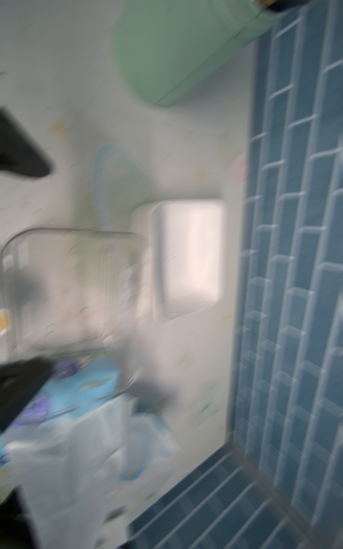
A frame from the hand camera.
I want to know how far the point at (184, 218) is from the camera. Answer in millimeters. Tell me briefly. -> That's 349 mm.
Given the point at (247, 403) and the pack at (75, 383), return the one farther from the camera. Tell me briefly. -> The point at (247, 403), it's more distant.
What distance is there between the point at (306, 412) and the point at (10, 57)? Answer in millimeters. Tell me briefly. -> Around 754 mm, point to point.
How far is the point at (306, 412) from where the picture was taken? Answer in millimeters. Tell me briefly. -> The point at (306, 412) sits about 437 mm away.
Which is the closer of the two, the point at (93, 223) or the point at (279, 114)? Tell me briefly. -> Looks like the point at (93, 223).
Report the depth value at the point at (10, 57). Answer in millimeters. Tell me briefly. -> Looks like 201 mm.
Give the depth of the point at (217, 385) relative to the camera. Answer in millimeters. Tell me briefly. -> It's about 525 mm away.
